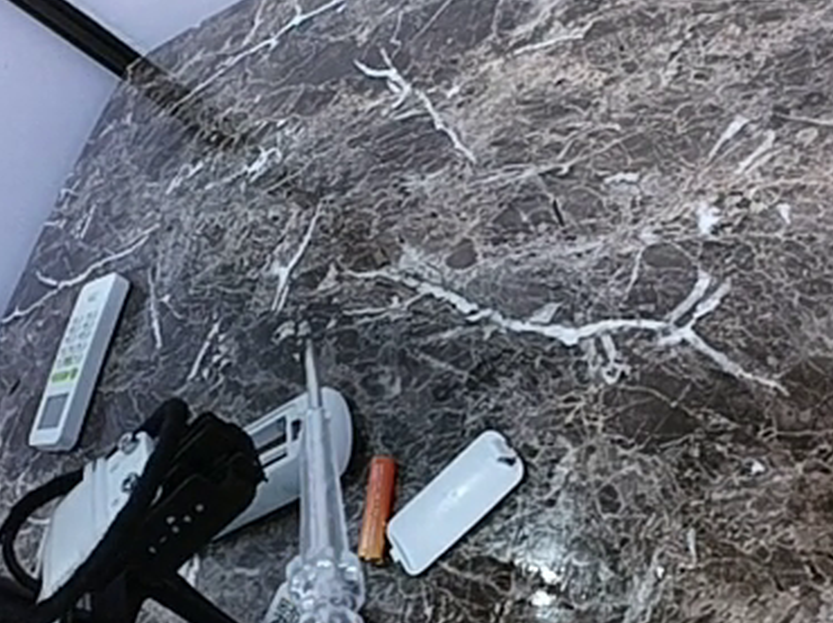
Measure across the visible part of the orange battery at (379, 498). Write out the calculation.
Actual size: about 4.3 cm
Opposite edges: (370, 561), (386, 457)
Apparent size = sqrt((386 - 370)^2 + (561 - 457)^2) = 105 px
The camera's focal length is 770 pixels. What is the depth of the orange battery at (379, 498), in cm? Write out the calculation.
Depth = focal length * actual size / apparent size = 770 * 4.3 / 105 = 31.5 cm
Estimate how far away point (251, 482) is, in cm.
22.2
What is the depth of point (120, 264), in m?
0.597
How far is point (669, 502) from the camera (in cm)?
23.3
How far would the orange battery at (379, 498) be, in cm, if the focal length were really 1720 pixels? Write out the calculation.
Depth = focal length * actual size / apparent size = 1720 * 4.3 / 105 = 70.4 cm
